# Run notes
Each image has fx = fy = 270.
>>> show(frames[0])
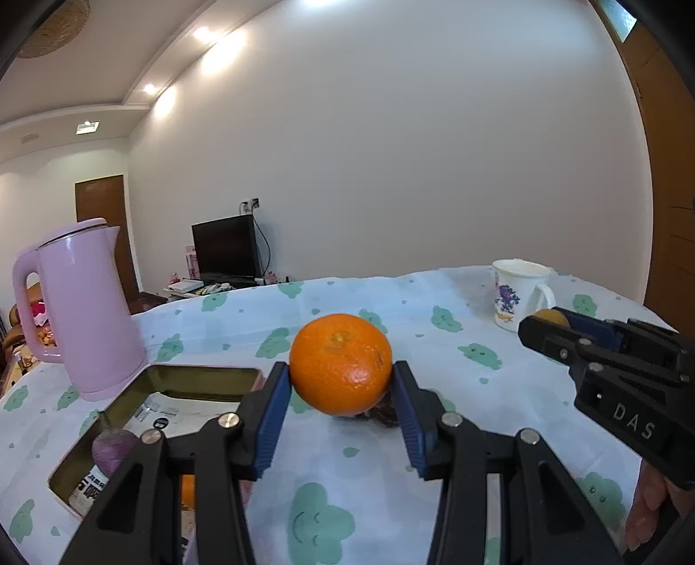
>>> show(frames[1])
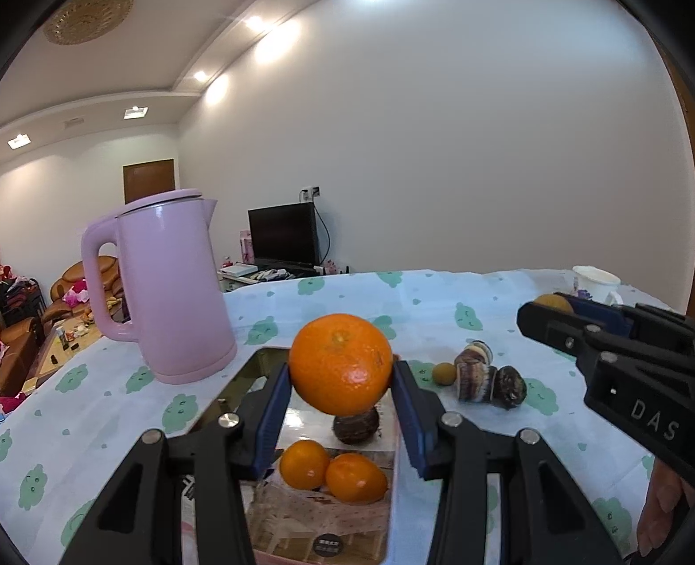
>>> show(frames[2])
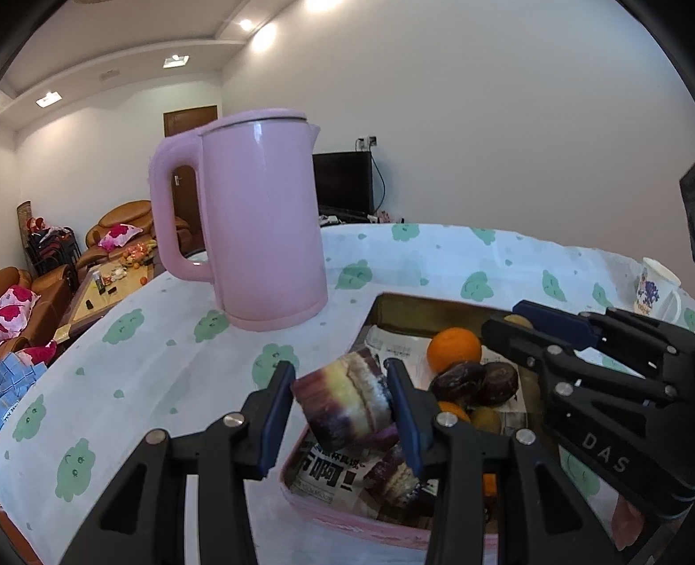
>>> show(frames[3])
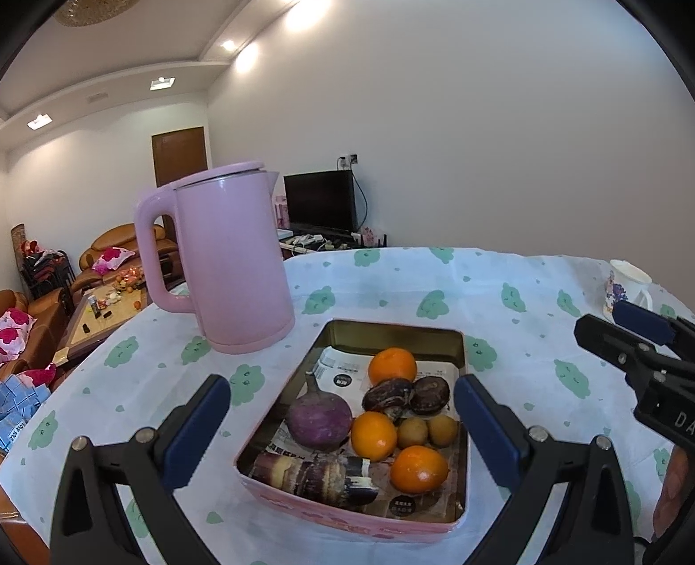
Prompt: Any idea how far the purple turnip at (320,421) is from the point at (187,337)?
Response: 28.2 cm

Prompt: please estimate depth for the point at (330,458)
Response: 15.0 cm

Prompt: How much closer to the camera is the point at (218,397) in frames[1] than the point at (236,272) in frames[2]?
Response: 7.2 cm

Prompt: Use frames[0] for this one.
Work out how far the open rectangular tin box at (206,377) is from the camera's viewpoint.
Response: 23.9 cm

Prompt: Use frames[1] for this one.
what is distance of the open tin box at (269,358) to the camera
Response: 27.5 cm

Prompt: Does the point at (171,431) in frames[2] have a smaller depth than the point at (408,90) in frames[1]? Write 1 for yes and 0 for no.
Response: 1

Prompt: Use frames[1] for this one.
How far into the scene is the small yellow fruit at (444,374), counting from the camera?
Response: 25.8 cm

